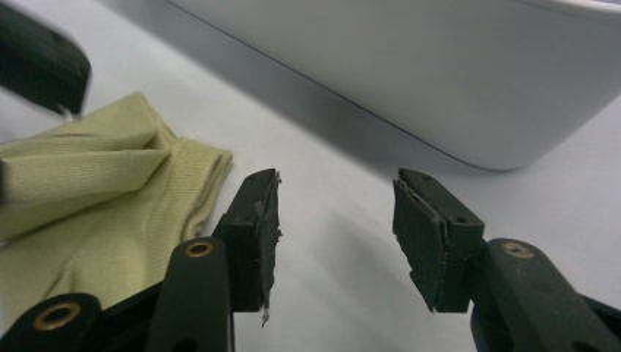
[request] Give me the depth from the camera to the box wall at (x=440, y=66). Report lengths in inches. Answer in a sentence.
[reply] The range from the camera to the box wall at (x=440, y=66) is 4.4 inches.
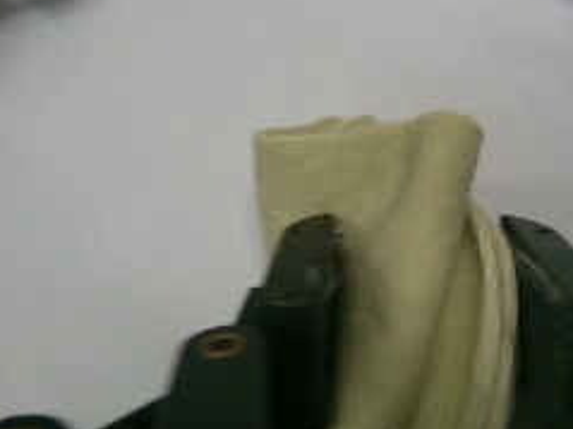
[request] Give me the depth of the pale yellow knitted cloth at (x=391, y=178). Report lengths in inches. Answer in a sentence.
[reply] The range from the camera to the pale yellow knitted cloth at (x=391, y=178) is 4.0 inches.
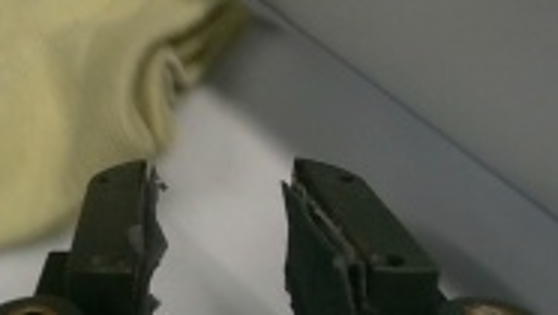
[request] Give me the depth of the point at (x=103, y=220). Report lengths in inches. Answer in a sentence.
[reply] The range from the camera to the point at (x=103, y=220) is 3.2 inches.
